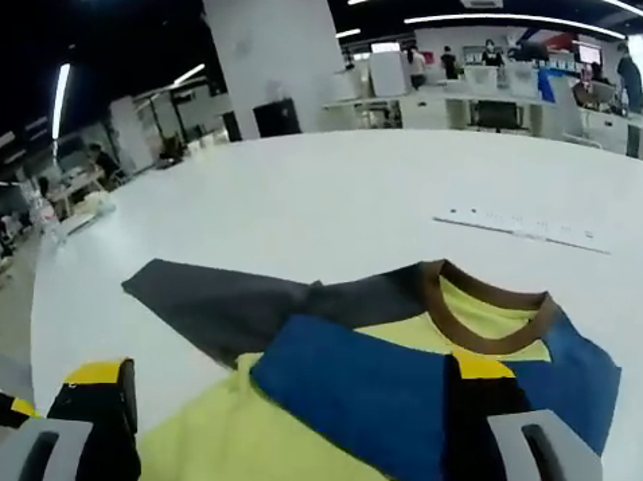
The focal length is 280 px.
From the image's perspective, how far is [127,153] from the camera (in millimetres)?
4564

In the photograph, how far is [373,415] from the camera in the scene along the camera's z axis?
170 millimetres

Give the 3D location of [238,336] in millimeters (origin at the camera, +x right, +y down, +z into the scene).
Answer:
(-79, 94, 258)

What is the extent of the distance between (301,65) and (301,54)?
0.133 m

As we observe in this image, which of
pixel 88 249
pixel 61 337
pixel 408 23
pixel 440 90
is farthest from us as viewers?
pixel 408 23

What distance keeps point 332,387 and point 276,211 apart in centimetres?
37.7

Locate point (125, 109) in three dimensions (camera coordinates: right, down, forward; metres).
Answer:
(-3.872, -2.689, 4.294)

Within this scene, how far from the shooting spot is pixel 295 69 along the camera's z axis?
252.9cm

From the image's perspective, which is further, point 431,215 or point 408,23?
point 408,23

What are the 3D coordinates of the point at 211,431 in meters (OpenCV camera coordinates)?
(-0.080, 0.149, 0.171)

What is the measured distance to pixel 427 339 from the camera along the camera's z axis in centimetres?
22.3

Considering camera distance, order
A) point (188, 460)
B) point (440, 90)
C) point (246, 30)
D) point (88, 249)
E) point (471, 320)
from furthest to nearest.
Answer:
point (246, 30) → point (440, 90) → point (88, 249) → point (471, 320) → point (188, 460)

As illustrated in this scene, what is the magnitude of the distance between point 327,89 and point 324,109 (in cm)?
39.2

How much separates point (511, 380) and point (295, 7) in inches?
135.08

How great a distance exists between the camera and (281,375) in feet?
0.682

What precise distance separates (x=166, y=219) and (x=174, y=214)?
2.9 centimetres

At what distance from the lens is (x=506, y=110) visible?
2306mm

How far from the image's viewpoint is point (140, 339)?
0.280 meters

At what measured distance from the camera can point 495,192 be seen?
421mm

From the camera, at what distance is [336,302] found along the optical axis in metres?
0.274

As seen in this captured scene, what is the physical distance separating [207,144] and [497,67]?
83.54 inches

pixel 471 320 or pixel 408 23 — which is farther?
pixel 408 23

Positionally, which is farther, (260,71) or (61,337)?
(260,71)
